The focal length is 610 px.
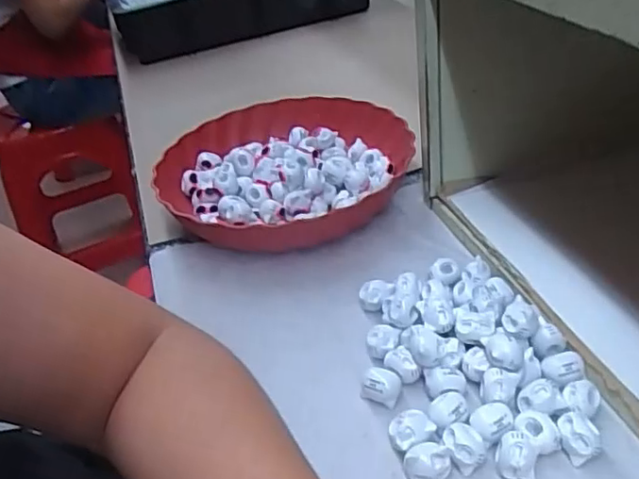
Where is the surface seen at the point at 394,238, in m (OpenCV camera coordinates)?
(0.065, -0.001, 0.540)

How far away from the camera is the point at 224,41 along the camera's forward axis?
1.04 meters

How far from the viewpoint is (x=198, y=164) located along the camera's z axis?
2.089ft

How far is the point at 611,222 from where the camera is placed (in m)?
0.68

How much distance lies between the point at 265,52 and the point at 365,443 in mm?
783

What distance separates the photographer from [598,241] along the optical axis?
0.70 metres

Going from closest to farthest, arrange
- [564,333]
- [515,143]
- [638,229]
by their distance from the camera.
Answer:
[564,333] → [515,143] → [638,229]

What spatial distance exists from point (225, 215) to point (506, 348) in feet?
0.88

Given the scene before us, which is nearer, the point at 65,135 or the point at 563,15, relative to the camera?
the point at 563,15

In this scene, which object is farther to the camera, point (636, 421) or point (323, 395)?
point (323, 395)

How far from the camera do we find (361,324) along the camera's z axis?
1.507 feet

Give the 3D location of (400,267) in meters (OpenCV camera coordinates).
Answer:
(0.065, 0.022, 0.494)

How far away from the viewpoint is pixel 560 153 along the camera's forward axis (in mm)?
602

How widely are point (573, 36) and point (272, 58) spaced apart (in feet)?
2.17

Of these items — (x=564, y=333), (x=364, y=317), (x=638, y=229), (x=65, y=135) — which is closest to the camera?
(x=564, y=333)

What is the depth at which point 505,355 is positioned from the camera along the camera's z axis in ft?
1.22

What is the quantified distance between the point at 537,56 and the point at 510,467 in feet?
0.99

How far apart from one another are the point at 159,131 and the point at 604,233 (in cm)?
76.7

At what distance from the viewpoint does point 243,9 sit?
99.2 centimetres

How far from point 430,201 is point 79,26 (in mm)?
1220

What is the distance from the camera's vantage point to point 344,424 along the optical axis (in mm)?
390

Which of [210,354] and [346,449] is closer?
[210,354]

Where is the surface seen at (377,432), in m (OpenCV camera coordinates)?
(0.036, 0.120, 0.382)
